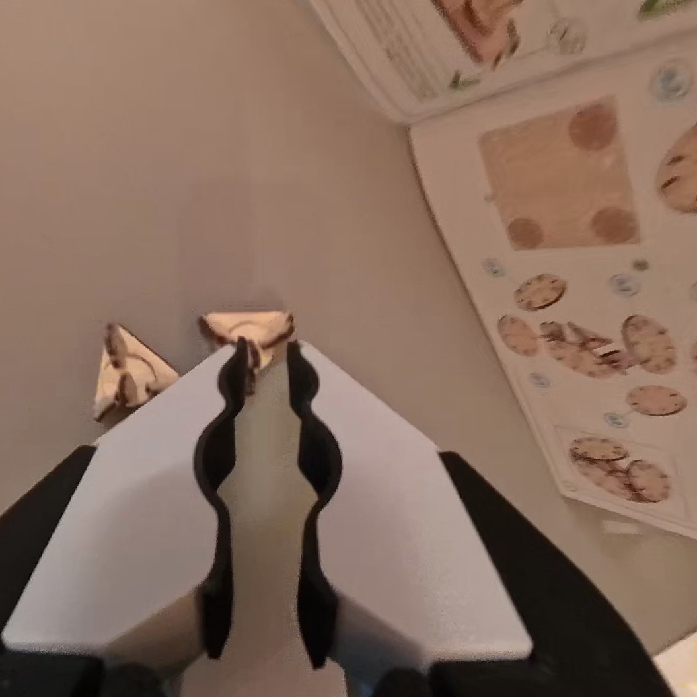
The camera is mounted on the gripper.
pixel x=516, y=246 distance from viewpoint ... 7.1 in
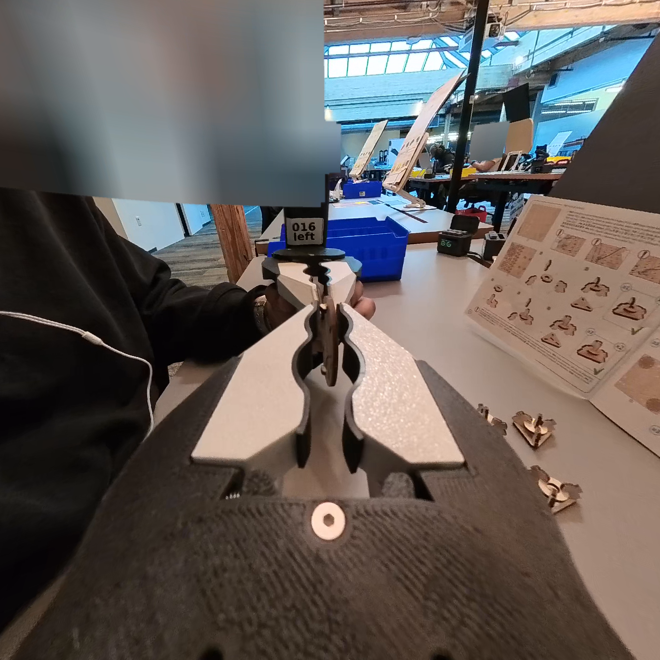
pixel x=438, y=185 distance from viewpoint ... 166.9 in
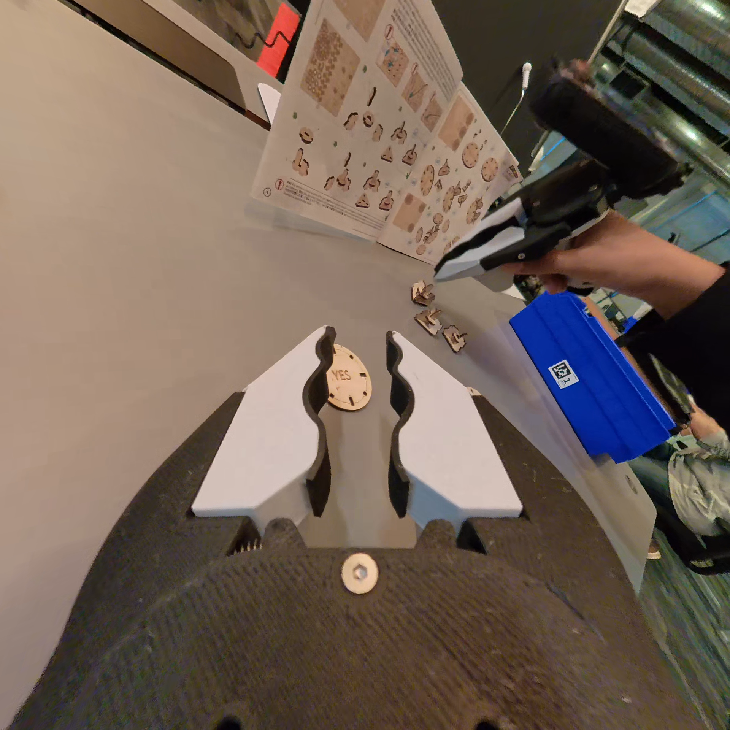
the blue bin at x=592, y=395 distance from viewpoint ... 18.8 in
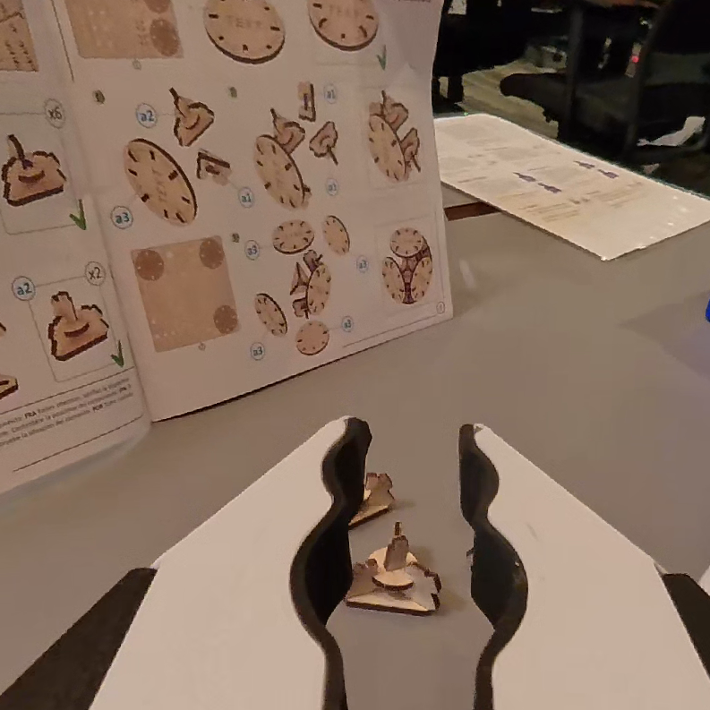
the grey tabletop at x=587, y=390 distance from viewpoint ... 14.0 in
